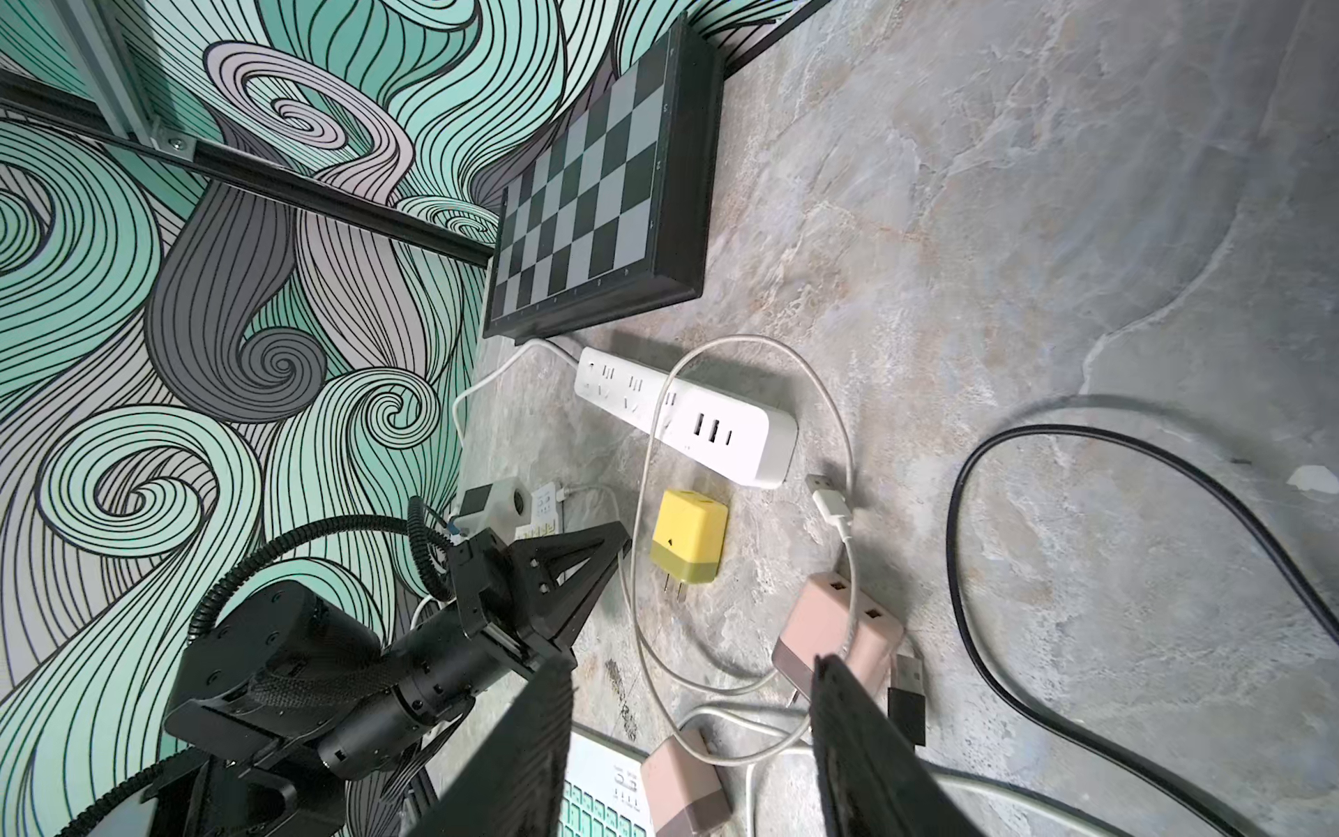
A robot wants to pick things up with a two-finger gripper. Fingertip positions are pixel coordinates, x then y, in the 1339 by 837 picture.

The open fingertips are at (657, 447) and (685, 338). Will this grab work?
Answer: Yes

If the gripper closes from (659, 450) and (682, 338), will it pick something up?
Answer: Yes

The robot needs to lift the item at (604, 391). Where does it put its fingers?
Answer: [[656, 447], [676, 357]]

